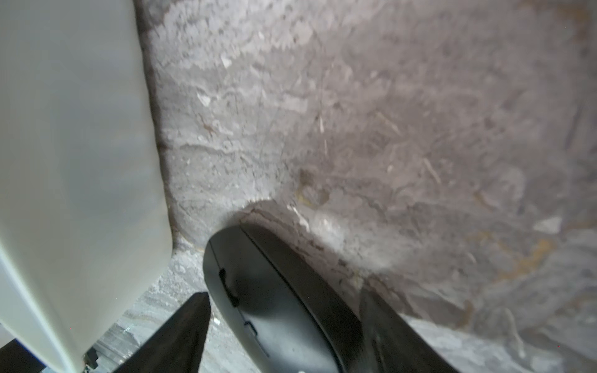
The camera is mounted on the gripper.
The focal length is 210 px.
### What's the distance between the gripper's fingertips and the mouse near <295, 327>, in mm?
Looks like 10 millimetres.

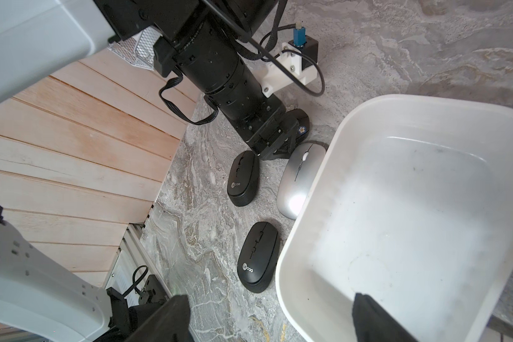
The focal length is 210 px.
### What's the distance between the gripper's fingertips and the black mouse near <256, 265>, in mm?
Looks like 215 millimetres.

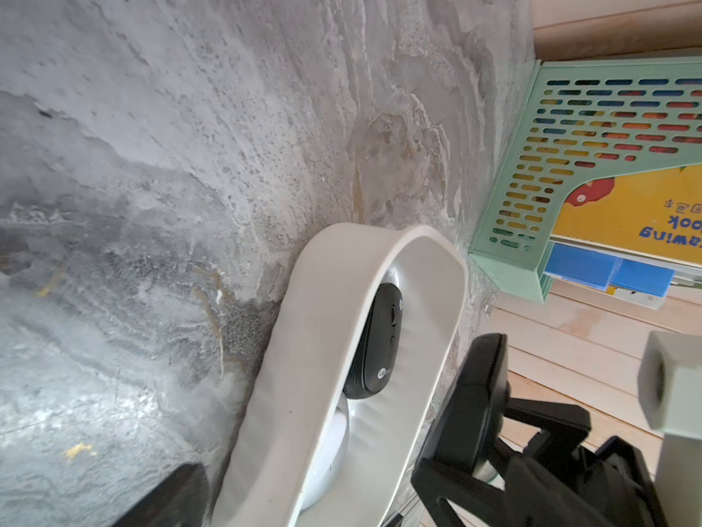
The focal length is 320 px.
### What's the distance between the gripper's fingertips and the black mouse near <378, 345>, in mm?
Looks like 157 millimetres.

